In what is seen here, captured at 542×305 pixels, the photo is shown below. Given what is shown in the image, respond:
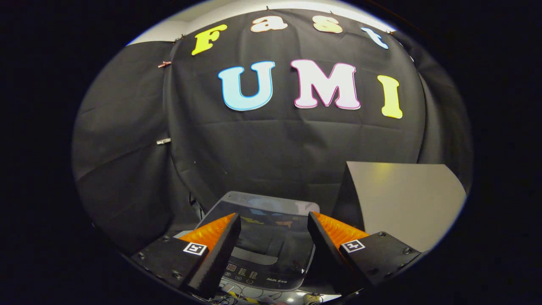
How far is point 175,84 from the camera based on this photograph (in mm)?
680

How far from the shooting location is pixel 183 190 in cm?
98.1

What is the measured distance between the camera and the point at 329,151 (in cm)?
69.3

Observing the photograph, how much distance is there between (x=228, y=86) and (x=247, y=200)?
0.683 meters

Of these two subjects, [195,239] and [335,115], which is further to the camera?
[335,115]

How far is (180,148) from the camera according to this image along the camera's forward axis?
85.4cm

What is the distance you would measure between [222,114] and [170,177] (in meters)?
0.734

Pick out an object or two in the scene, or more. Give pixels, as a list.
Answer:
- washing machine (292, 275)

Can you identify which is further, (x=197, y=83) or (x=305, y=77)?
(x=197, y=83)

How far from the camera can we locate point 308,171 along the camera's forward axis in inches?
29.76

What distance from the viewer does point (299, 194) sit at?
81.8 cm

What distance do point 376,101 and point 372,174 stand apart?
1.983 feet

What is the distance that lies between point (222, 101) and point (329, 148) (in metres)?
0.664

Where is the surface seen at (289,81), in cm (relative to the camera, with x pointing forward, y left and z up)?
(59.8, -7.4, 44.6)

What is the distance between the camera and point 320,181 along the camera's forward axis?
2.502 feet

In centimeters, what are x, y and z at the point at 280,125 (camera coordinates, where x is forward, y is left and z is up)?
(69.3, -3.0, 19.4)

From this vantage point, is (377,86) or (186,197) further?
(186,197)

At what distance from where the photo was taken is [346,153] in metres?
0.679
